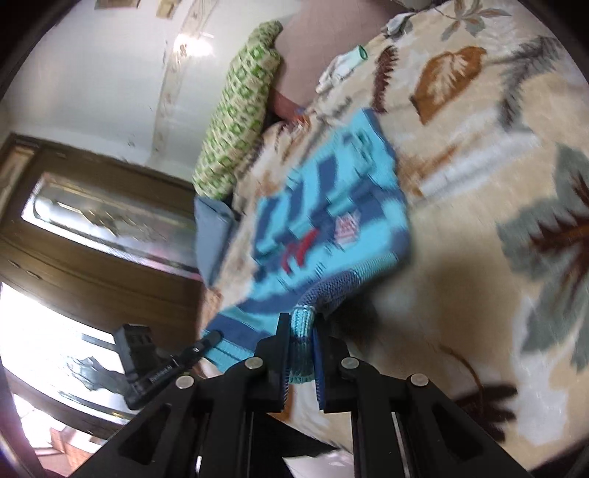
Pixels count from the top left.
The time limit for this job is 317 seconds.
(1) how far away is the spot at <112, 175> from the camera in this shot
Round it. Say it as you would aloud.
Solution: Ninety-nine centimetres
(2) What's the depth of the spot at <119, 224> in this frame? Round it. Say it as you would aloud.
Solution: Ninety-nine centimetres
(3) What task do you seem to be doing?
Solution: You seem to be folding or moving a striped blue garment on a bed.
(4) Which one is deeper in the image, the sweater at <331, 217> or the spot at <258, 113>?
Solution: The spot at <258, 113>
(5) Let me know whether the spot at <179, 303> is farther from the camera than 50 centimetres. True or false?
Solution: True
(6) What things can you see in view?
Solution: Striped blue garment, leaf-patterned bedding, pillows, window
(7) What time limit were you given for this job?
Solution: 317 seconds
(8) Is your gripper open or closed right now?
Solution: Closed, or nearly closed, on fabric
